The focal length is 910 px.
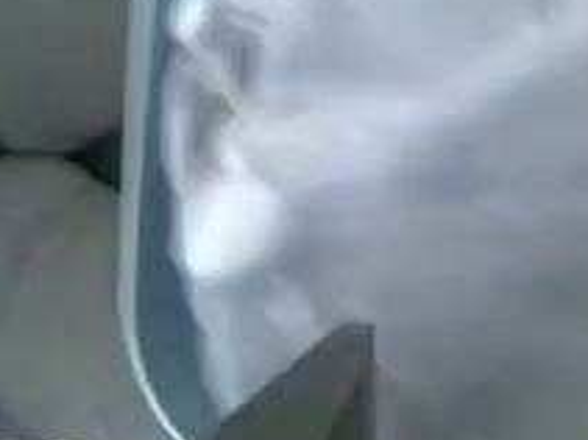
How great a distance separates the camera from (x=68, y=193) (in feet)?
2.390

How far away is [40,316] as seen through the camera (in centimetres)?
70.9

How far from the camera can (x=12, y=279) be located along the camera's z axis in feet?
2.349

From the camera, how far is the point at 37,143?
0.785 meters

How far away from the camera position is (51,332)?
27.83 inches

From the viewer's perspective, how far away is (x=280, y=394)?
8.2 centimetres

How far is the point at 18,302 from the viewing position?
2.347 ft

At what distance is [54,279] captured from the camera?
705 millimetres

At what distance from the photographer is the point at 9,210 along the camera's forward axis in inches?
28.69
